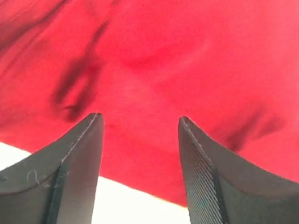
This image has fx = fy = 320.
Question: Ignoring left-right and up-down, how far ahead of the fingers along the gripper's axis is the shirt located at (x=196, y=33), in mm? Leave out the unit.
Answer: 97

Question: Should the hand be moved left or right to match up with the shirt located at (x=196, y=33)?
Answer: right

